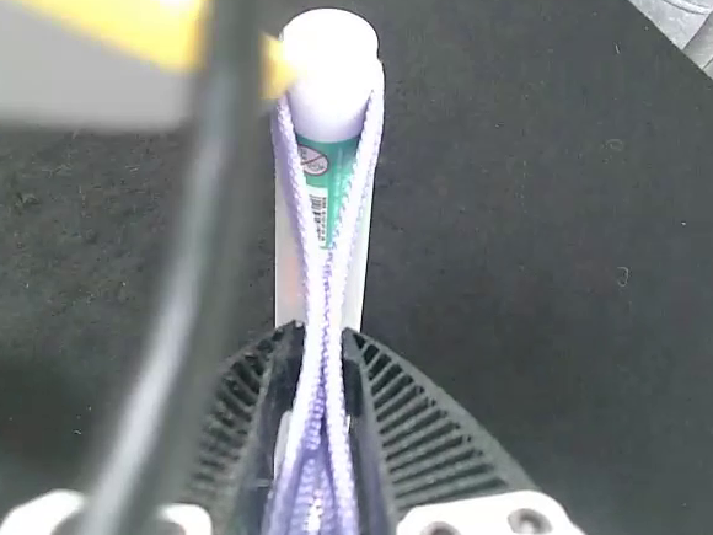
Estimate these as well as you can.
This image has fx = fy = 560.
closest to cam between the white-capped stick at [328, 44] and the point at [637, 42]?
The white-capped stick at [328, 44]
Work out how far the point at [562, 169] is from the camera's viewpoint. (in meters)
0.369 metres
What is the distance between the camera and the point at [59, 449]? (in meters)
0.293 metres
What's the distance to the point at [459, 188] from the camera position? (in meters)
0.356 metres
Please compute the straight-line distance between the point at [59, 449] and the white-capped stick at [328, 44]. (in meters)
0.272 metres
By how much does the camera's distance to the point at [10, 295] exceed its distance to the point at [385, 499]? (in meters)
0.225 metres
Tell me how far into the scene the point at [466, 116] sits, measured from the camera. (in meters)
0.368 metres
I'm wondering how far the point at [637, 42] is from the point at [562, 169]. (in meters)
0.120 metres
